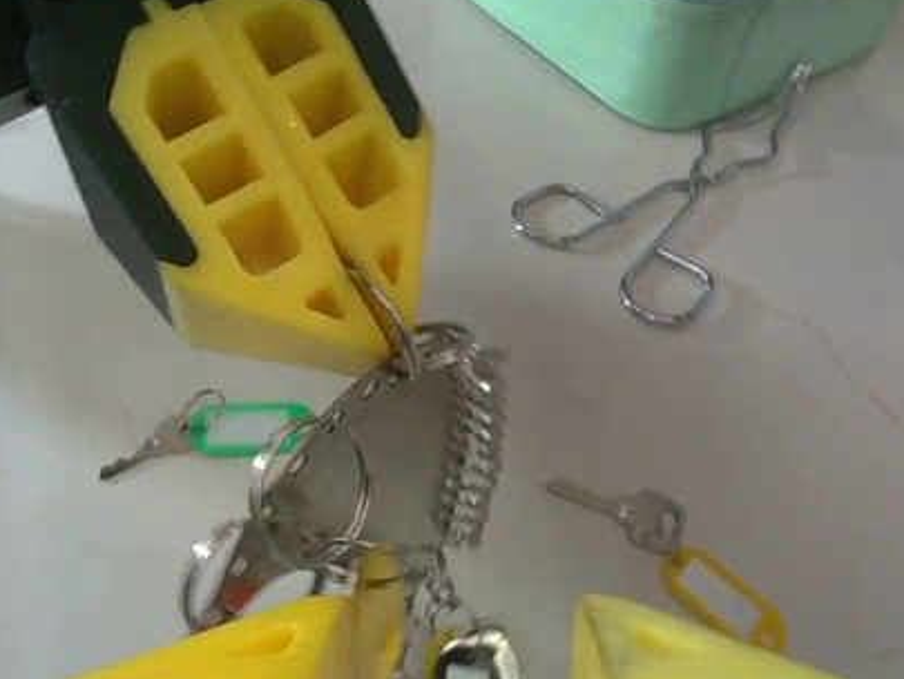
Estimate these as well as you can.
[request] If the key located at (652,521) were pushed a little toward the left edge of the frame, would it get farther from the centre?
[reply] no
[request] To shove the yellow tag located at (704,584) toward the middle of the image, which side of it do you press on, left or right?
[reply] right
